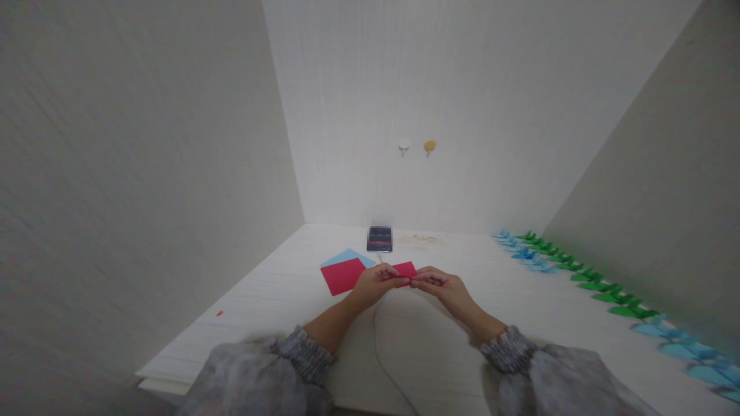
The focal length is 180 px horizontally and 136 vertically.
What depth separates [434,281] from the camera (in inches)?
13.48

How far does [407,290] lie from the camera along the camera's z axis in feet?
1.237

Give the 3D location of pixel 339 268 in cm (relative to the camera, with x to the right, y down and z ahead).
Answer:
(-8.2, 20.9, 46.0)

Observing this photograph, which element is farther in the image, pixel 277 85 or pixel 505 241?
pixel 505 241

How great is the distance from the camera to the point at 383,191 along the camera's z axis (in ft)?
1.960

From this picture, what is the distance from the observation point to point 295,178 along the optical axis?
23.62 inches

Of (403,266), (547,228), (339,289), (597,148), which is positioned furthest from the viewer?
(547,228)

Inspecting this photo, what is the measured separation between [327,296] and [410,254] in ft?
0.863

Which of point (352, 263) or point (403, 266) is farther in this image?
point (352, 263)

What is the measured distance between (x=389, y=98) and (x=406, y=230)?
0.531 m

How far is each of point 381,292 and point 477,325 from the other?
15.4 cm

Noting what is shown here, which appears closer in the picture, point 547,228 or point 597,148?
point 597,148

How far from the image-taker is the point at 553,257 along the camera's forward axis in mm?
516

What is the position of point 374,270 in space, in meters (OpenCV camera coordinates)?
(0.006, 0.154, 0.327)

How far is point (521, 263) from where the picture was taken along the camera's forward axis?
49.5 cm

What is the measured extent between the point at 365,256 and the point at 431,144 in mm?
449

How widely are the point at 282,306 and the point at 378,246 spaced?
291mm

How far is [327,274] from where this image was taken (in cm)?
43.7

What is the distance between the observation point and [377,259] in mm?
491

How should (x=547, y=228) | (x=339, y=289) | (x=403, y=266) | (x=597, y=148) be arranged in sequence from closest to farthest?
(x=403, y=266)
(x=339, y=289)
(x=597, y=148)
(x=547, y=228)

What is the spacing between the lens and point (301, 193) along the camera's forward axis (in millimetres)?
635

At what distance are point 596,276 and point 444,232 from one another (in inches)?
14.44

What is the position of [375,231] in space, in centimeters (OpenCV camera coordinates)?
(1.6, 11.3, 62.1)
